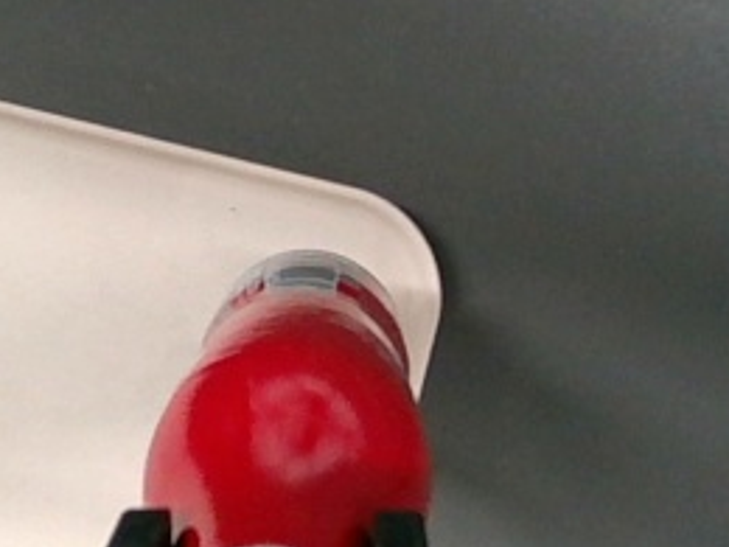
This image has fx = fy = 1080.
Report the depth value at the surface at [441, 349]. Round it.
0.35 metres from the camera.
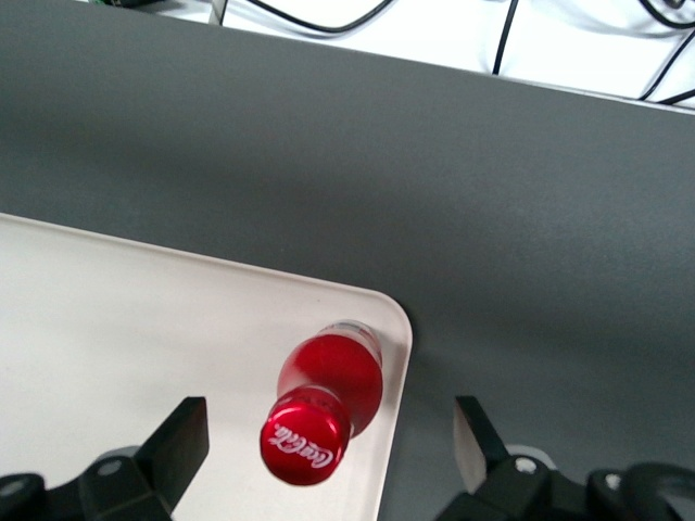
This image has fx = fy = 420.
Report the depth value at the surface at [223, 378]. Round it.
0.31 metres from the camera.
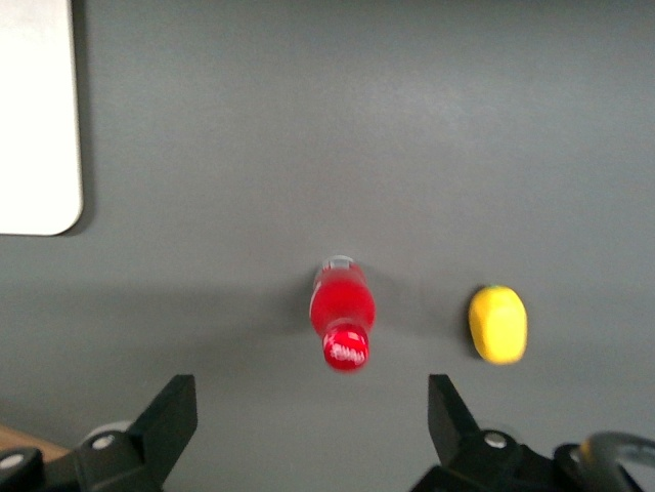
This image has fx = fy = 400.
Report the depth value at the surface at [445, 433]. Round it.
0.11 metres from the camera.
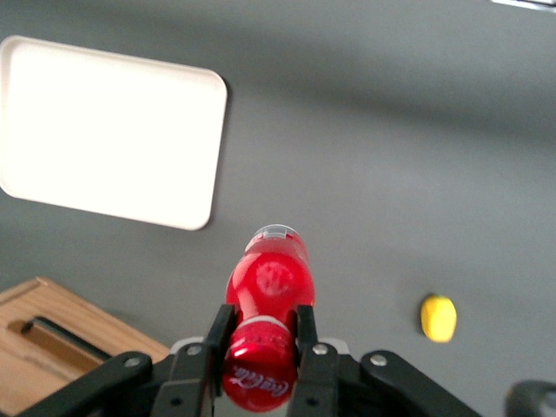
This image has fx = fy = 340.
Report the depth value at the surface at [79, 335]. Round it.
0.55 metres from the camera.
